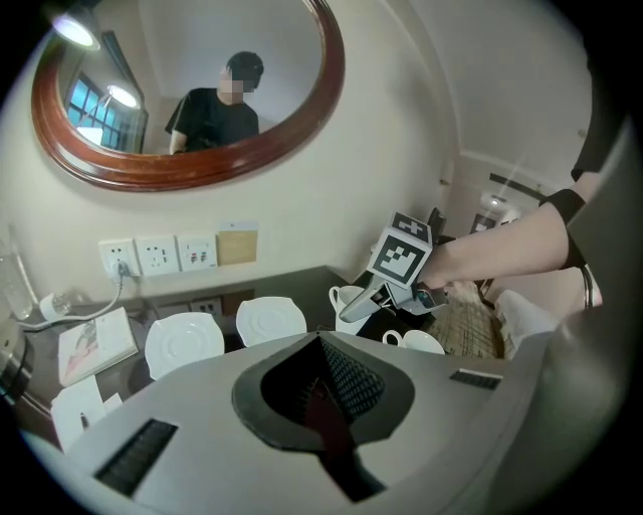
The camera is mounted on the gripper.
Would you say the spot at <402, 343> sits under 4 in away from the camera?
no
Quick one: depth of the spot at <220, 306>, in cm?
31 cm
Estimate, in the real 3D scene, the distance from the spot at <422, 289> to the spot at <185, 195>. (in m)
0.47 m
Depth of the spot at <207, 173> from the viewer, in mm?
240 mm
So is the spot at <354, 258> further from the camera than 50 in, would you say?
no
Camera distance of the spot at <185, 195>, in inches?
10 in
